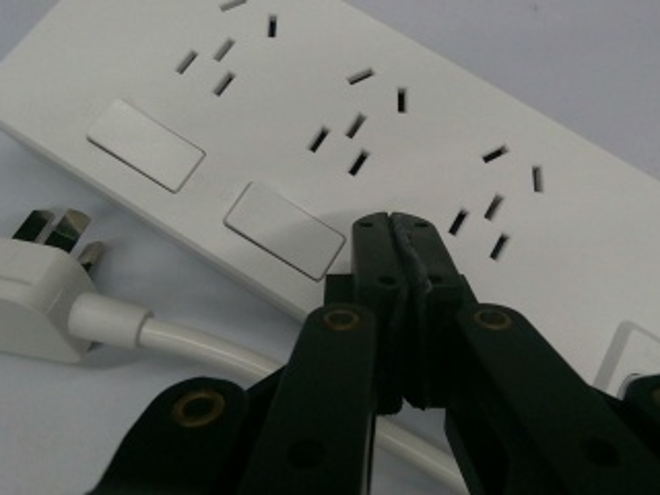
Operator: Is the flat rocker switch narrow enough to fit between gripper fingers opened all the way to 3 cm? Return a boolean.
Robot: true
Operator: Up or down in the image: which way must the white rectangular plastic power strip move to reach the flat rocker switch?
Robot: down
